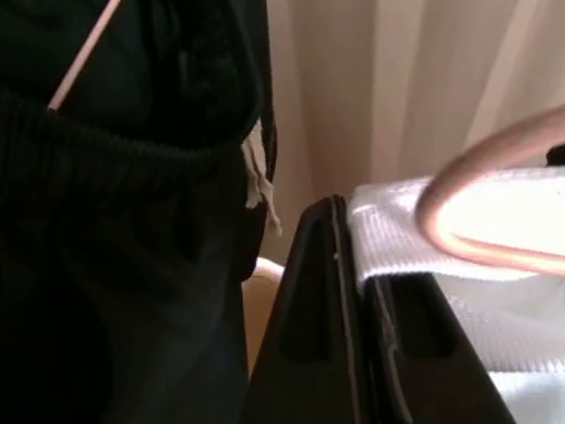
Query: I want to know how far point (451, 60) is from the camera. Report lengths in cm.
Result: 74.2
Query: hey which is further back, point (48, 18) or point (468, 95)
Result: point (468, 95)
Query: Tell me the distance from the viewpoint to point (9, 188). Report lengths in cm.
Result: 18.9
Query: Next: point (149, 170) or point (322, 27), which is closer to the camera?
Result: point (149, 170)
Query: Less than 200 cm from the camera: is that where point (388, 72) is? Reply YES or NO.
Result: YES
